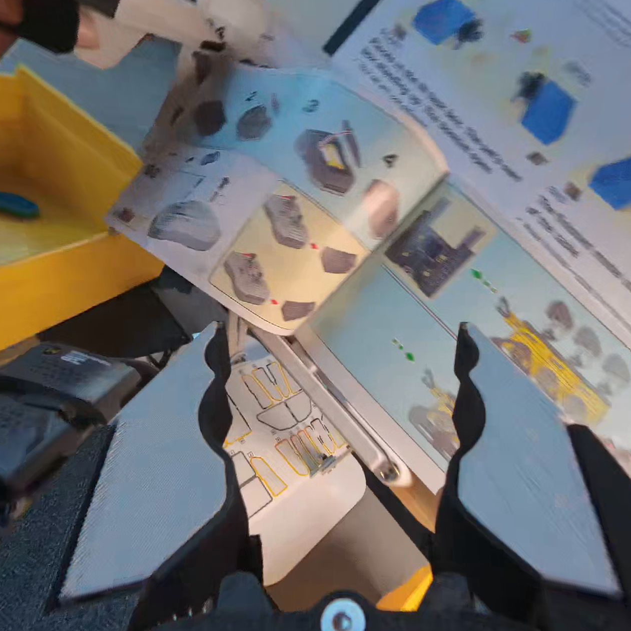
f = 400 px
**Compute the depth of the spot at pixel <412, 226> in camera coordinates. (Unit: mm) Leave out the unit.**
226

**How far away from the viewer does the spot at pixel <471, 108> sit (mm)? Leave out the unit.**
226

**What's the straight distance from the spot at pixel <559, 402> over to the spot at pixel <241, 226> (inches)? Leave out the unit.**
7.1

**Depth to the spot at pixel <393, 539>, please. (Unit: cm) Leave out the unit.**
36.4

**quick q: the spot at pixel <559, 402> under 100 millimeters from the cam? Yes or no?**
No

